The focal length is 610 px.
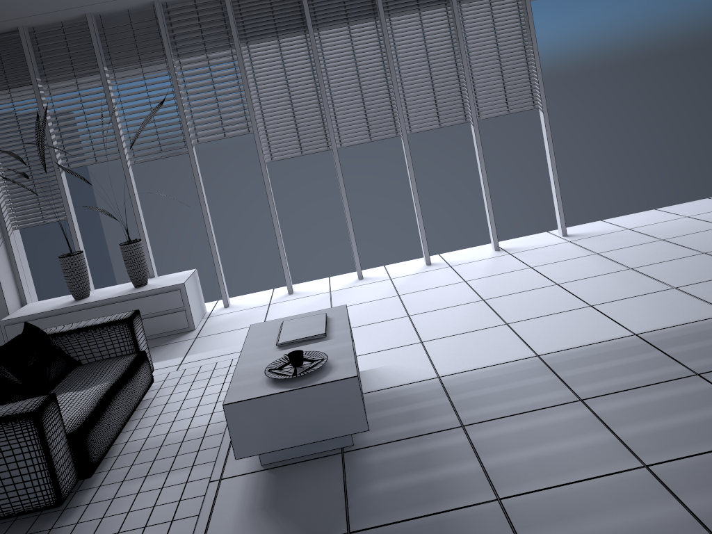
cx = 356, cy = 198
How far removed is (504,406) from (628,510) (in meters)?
0.94

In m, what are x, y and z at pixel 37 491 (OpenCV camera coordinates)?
(-1.49, 1.37, 2.86)

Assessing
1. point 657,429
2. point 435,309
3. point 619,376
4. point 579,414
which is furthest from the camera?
point 435,309

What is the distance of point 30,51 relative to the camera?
19.1 feet

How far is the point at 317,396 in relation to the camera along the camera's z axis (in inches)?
114

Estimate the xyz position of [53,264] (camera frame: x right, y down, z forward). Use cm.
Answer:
(-769, 167, 1556)

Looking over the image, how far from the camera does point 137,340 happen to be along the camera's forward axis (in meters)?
4.27

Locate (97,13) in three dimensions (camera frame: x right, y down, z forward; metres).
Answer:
(-2.47, -1.77, 5.87)

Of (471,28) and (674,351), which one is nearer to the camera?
(674,351)

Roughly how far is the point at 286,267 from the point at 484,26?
313 centimetres

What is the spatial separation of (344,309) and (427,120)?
9.25 ft

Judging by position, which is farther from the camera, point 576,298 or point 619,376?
point 576,298

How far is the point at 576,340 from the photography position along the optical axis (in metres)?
3.74

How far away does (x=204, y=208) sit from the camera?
605 centimetres

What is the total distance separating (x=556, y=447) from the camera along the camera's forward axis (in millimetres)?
2682

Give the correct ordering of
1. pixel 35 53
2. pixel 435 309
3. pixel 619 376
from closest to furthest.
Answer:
pixel 619 376, pixel 435 309, pixel 35 53

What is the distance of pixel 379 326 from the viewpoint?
4.70m

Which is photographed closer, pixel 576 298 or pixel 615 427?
pixel 615 427

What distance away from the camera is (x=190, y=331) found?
5579mm

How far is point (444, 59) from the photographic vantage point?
6163 mm

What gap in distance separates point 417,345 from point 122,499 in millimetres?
2010

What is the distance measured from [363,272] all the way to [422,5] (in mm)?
2792

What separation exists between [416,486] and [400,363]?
133cm
